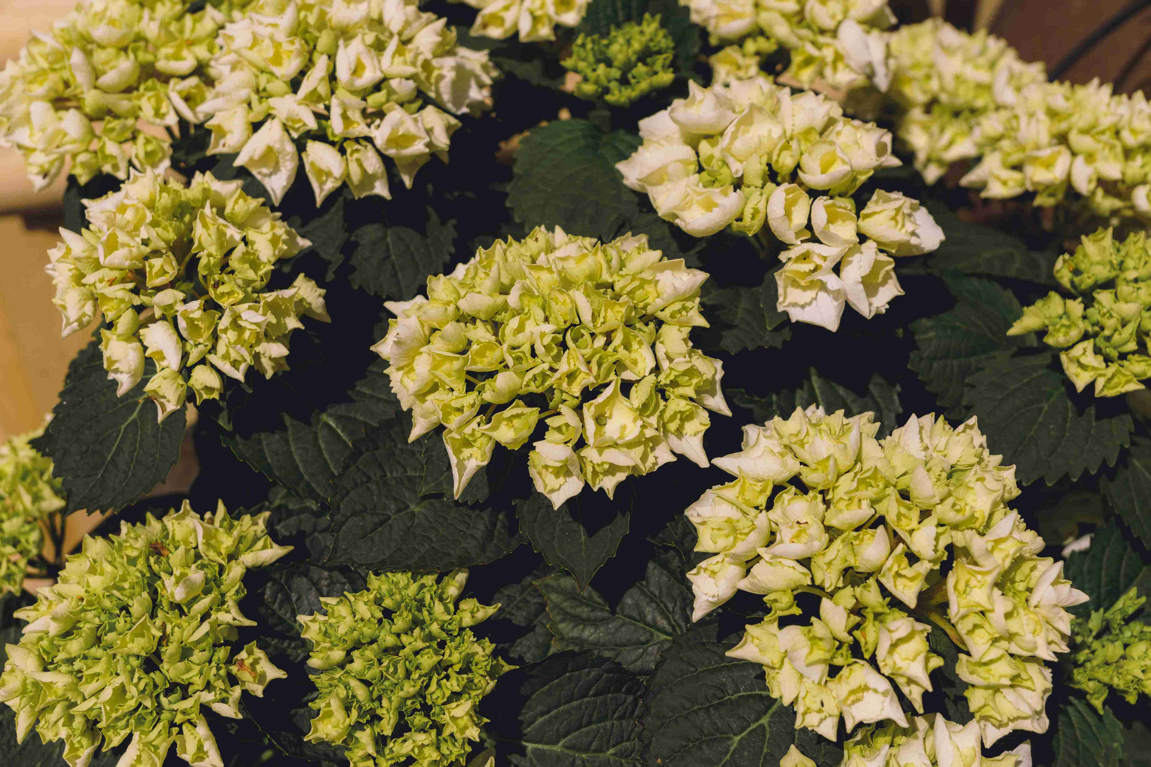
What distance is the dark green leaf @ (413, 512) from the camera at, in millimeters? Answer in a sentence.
The dark green leaf @ (413, 512) has a depth from the camera of 476 millimeters.
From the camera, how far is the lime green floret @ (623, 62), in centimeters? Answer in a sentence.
The lime green floret @ (623, 62) has a depth from the camera of 55.6 centimeters.
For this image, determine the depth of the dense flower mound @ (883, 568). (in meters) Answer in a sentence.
The dense flower mound @ (883, 568) appears at a camera distance of 0.406 meters.
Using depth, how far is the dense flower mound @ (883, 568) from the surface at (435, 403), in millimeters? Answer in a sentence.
The vector from the dense flower mound @ (883, 568) to the surface at (435, 403) has a length of 167 millimeters.
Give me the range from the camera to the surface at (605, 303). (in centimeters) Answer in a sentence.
The distance from the camera to the surface at (605, 303) is 42.5 centimeters.
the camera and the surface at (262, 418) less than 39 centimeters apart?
No
